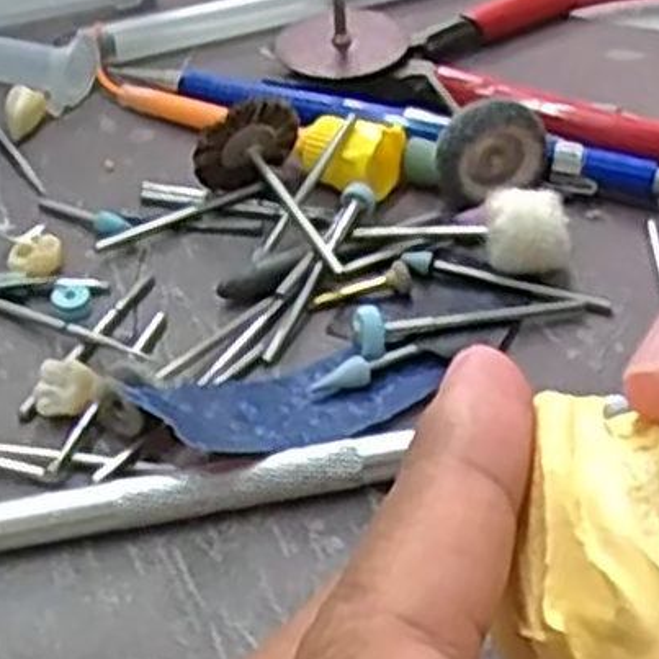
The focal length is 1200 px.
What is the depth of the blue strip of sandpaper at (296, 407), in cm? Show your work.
Opposite edges: (128, 403), (445, 362)
Physical size ≈ 5.6 cm
Apparent size = √((445 - 128)² + (403 - 362)²) = 320 px
Distance = focal length · physical size / apparent size = 1200 · 5.6 / 320 = 21.0 cm
